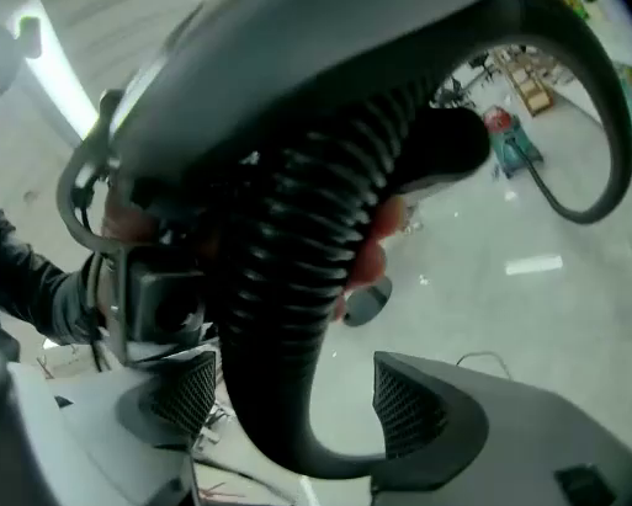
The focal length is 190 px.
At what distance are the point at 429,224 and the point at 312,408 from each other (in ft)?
5.781

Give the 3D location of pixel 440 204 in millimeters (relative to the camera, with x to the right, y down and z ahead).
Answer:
(1209, -469, 1643)

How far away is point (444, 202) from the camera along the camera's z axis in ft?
5.313

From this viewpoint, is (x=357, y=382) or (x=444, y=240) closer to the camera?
(x=357, y=382)

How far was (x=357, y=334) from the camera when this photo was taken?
4.345 feet

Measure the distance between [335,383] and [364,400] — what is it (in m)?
0.286

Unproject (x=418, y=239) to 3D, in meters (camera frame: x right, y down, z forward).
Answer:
(0.918, -0.126, 1.591)

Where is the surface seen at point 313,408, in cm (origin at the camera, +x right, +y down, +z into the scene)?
(0.9, 103.5, 101.9)

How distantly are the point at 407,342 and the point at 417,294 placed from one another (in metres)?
0.346

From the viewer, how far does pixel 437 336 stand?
0.826 meters

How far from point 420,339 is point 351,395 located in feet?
1.672

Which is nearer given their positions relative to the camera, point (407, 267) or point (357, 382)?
point (357, 382)

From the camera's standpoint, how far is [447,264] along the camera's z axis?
3.660ft

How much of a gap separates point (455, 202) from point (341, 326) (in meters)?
1.489

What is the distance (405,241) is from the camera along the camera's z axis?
5.687 ft

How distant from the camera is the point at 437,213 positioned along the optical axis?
1.585 metres

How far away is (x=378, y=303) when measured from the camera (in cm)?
140.4

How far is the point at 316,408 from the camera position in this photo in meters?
1.009

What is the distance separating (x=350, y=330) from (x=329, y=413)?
0.645 meters

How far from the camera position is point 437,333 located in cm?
84.0
